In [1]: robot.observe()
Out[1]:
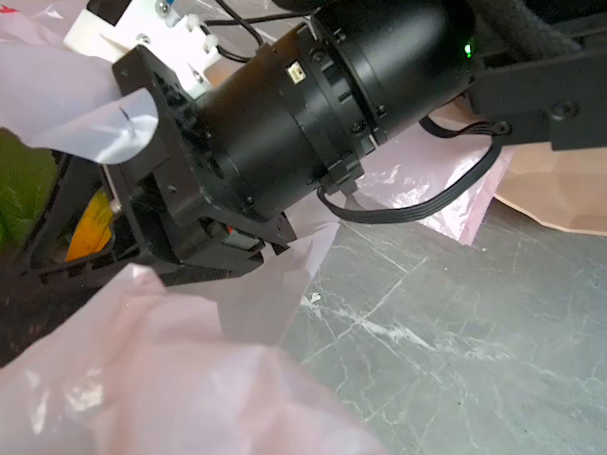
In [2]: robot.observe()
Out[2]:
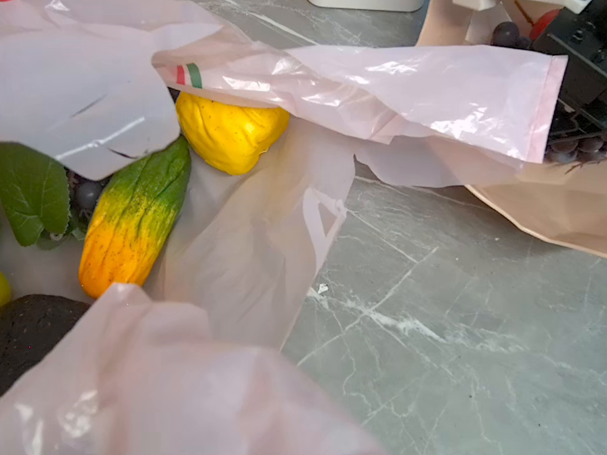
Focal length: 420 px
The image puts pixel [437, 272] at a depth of 30.4 cm.
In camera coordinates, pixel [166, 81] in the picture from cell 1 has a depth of 13.9 cm.
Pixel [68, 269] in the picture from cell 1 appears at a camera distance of 14.6 cm.
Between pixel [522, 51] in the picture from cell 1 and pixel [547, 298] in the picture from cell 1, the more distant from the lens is pixel [547, 298] in the picture from cell 1.
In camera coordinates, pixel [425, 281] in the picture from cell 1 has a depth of 31.1 cm.
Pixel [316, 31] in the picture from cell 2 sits 39.9 cm from the camera.
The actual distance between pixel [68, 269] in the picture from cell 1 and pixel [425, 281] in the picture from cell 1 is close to 23.9 cm.
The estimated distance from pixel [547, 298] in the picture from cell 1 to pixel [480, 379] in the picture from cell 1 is 8.1 cm.
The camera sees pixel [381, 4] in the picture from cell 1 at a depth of 12.4 cm.
